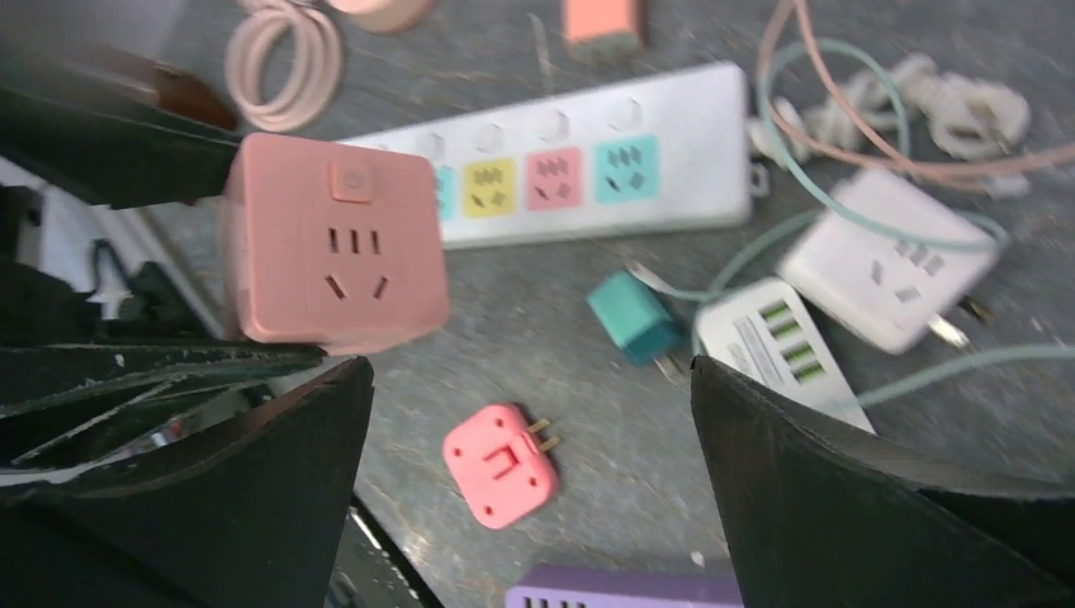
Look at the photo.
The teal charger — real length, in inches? 1.8 in
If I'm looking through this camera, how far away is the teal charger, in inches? 10.8 in
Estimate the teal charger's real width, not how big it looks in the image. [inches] 1.2 in
